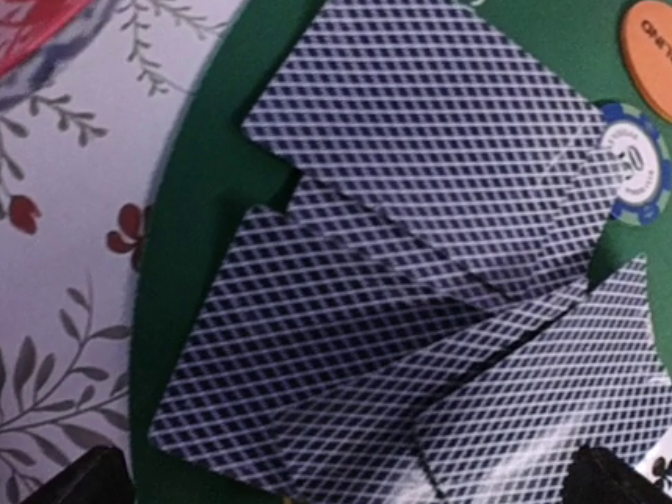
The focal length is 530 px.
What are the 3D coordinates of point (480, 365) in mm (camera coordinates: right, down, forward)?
(34, 27, 122)

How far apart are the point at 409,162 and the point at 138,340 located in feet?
0.257

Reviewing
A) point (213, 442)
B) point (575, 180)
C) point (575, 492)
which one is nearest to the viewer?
point (575, 492)

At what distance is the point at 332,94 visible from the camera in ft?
0.420

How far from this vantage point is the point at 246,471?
11.3 centimetres

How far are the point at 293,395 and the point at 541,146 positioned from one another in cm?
9.2

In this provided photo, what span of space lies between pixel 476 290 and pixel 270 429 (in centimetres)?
6.1

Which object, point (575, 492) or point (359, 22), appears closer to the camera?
point (575, 492)

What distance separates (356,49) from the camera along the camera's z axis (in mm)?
129

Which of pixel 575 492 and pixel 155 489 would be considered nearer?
pixel 575 492

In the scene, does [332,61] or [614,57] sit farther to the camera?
[614,57]

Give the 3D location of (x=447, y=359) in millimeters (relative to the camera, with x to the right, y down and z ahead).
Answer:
(25, 25, 119)

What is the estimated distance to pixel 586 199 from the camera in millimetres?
142

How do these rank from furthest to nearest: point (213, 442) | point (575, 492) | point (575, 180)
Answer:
1. point (575, 180)
2. point (213, 442)
3. point (575, 492)

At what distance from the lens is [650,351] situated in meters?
0.144

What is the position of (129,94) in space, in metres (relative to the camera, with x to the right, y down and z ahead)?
(-0.052, -0.039, 0.123)

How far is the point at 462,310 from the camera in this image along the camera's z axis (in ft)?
0.423

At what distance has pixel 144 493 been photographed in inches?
4.53

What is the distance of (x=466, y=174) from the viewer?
13.4cm

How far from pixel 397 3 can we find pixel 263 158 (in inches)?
2.10

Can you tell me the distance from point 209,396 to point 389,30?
10.0 centimetres

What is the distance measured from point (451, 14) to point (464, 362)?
0.291ft

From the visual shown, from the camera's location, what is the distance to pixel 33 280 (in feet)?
0.377
